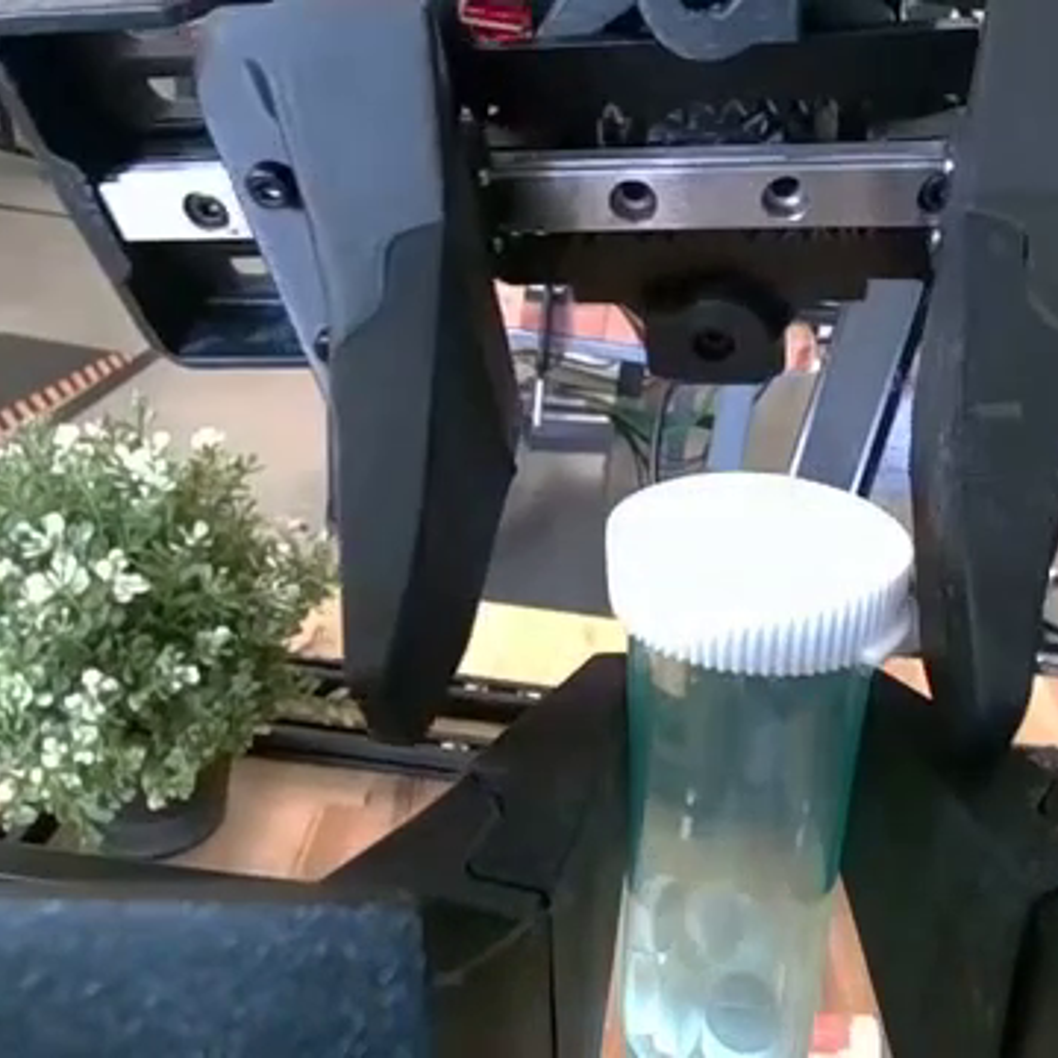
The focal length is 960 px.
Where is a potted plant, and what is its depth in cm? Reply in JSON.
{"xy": [66, 636], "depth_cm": 35.5}
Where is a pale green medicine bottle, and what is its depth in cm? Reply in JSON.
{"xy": [745, 771], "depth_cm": 8.6}
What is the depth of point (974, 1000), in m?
0.07
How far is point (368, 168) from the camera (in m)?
0.09
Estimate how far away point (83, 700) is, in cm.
35.0
